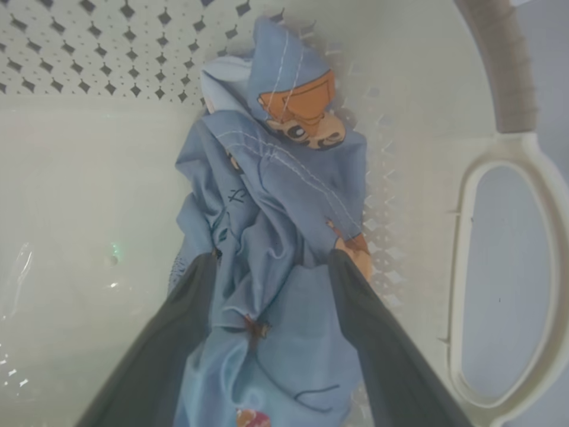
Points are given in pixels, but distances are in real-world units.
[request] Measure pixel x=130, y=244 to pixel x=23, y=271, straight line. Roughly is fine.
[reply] 6 centimetres
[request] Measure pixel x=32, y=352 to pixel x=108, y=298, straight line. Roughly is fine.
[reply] 5 centimetres
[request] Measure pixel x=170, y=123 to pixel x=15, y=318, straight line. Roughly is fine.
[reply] 15 centimetres
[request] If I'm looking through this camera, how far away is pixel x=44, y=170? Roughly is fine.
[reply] 16 centimetres
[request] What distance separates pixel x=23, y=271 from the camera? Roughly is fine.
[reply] 16 centimetres
